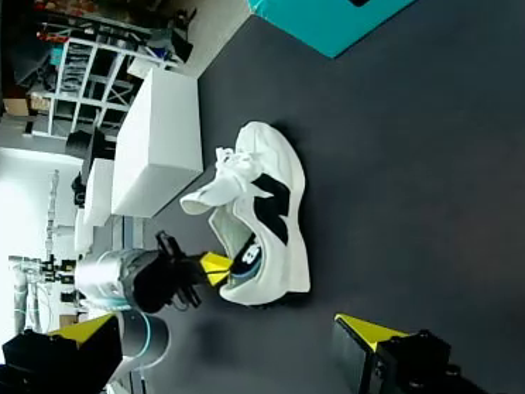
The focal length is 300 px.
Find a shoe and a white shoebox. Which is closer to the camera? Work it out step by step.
Shoe: at (254, 195), depth ≈ 39.9 cm
White shoebox: at (157, 150), depth ≈ 64.5 cm
Depths: 39.9 < 64.5
Answer: shoe
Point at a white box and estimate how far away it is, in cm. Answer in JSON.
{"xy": [98, 199], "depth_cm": 157.1}
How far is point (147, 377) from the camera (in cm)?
96.0
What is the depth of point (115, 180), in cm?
94.5
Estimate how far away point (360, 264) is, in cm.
33.4
